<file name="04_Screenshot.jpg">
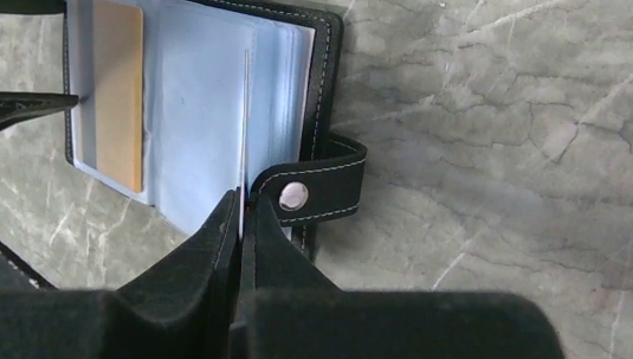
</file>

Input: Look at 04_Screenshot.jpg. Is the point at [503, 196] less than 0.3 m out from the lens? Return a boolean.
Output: true
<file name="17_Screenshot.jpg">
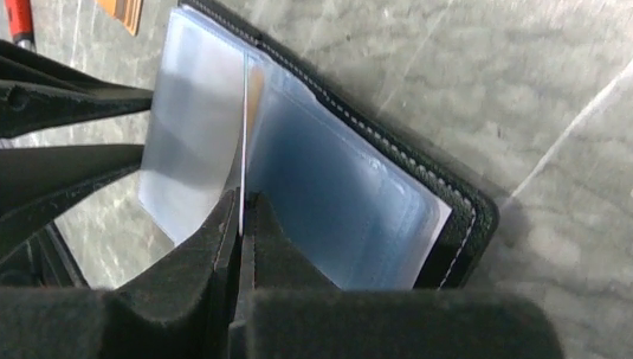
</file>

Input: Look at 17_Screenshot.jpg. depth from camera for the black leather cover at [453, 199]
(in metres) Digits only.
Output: 0.12
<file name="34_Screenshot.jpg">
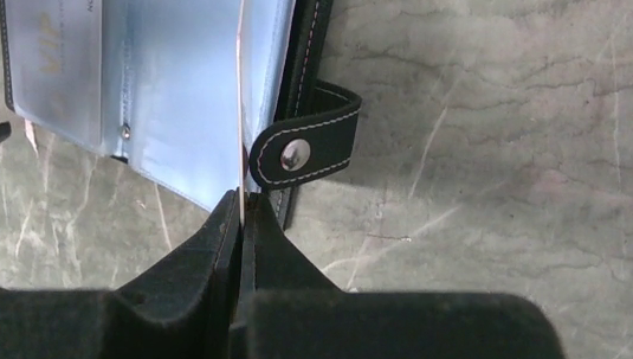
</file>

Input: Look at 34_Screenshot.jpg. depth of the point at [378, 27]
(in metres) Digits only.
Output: 0.15
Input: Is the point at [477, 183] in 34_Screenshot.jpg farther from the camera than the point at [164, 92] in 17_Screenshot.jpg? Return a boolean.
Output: false
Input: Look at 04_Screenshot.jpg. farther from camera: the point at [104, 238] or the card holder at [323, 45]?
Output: point at [104, 238]
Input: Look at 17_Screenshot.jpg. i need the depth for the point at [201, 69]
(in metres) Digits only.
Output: 0.19
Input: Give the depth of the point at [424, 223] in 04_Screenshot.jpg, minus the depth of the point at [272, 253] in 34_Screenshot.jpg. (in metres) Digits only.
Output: 0.08
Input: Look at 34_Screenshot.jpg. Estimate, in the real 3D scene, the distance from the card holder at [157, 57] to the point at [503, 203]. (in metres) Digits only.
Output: 0.13
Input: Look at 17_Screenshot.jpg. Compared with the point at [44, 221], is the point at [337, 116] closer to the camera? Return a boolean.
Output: true
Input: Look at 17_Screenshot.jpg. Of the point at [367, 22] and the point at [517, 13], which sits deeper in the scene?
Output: point at [367, 22]
